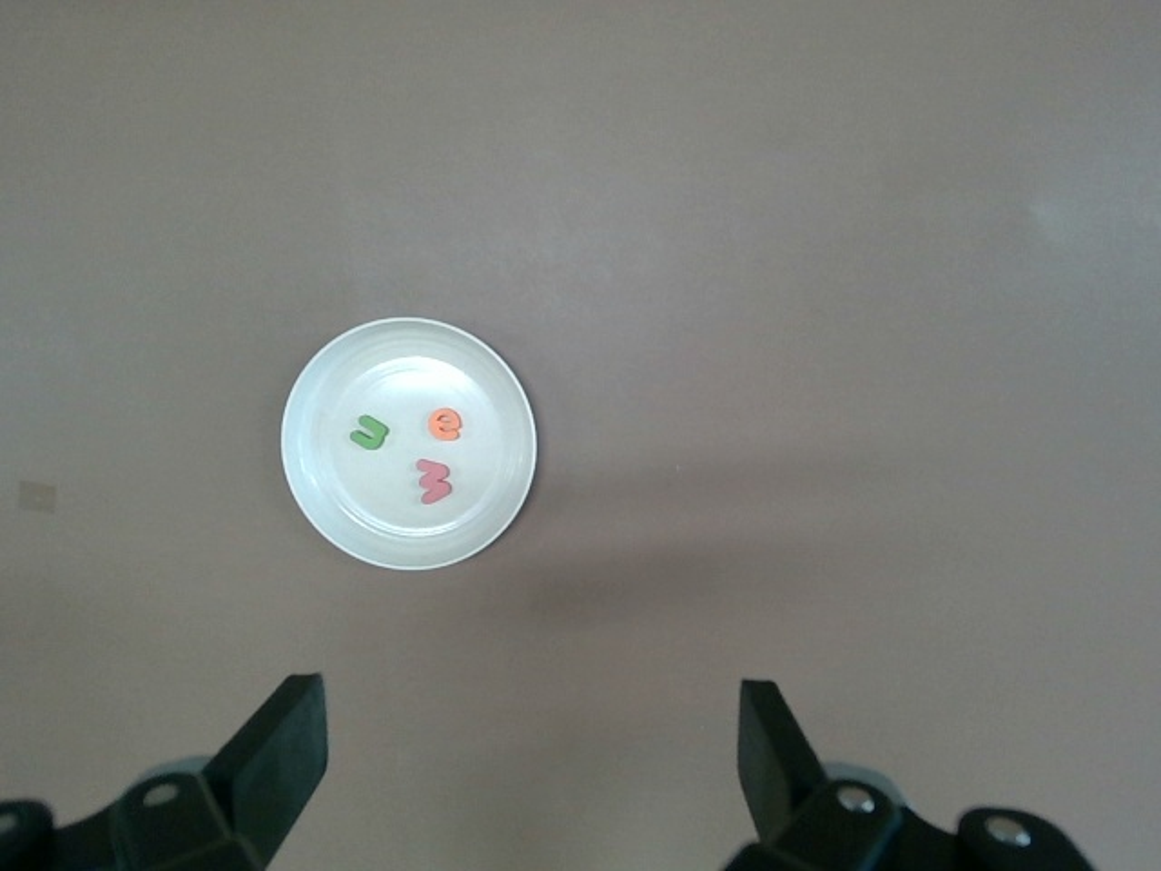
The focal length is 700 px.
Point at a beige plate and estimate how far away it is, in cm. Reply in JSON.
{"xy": [363, 523], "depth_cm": 57.0}
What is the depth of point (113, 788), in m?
0.603
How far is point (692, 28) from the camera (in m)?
0.535
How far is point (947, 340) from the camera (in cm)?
56.3
